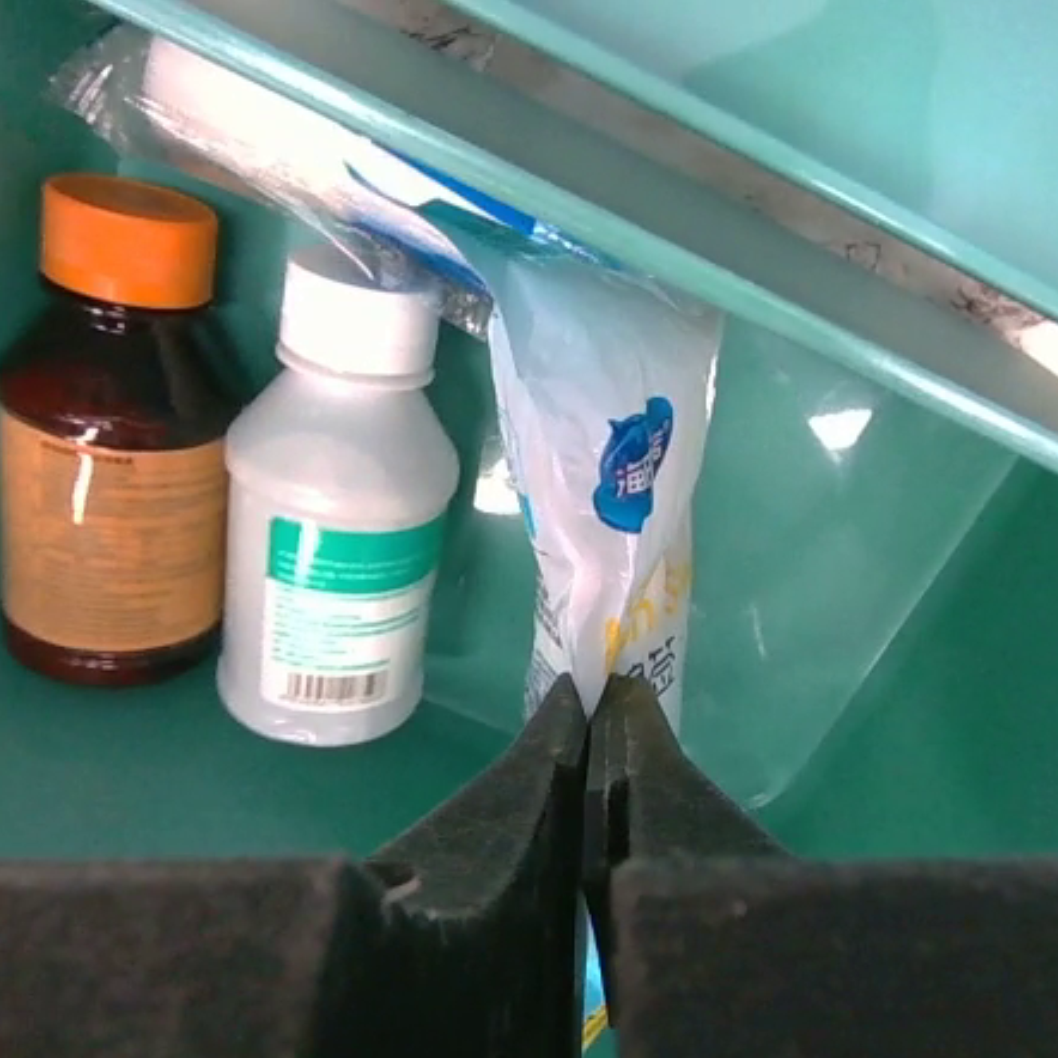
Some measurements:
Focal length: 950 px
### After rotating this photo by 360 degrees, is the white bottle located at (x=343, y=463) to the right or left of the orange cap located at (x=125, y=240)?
right

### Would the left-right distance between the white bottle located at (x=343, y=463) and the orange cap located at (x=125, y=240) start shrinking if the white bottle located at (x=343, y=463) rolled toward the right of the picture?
no

